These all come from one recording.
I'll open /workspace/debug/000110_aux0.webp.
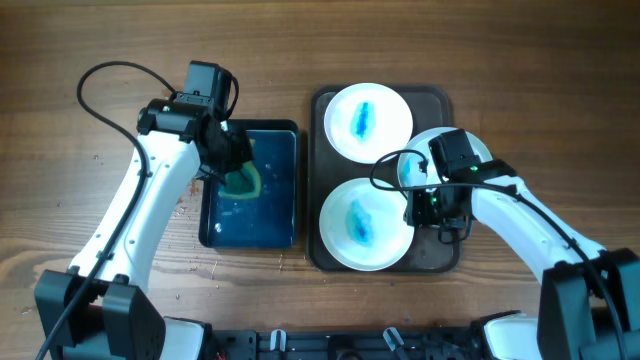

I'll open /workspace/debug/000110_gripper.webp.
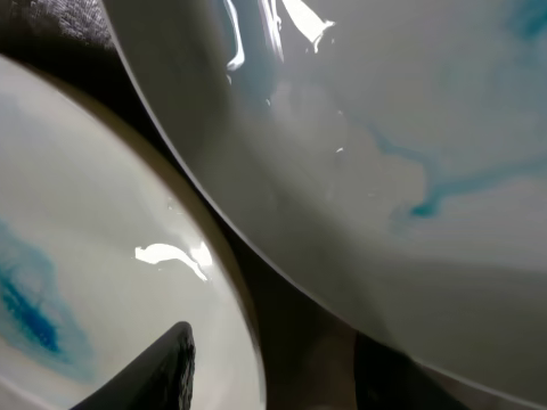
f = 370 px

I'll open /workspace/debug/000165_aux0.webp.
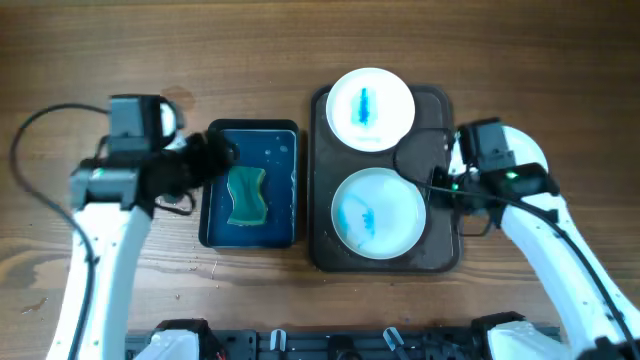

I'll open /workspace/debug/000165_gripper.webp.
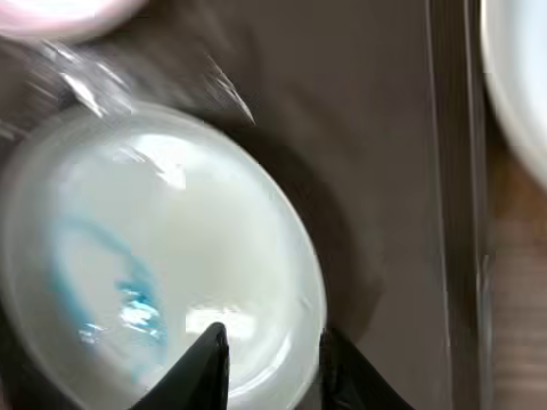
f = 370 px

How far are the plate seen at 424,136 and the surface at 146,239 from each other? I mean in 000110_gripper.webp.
3.2 in
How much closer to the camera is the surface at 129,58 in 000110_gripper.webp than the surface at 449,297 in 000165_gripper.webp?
2.7 in
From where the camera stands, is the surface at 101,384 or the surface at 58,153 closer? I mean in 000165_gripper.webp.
the surface at 58,153
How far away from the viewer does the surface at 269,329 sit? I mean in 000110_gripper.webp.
4.8 in
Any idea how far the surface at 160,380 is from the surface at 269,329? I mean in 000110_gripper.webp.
2.2 in
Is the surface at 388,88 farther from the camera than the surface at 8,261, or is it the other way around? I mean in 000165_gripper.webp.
the surface at 8,261
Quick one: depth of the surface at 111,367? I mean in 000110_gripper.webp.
5.6 in
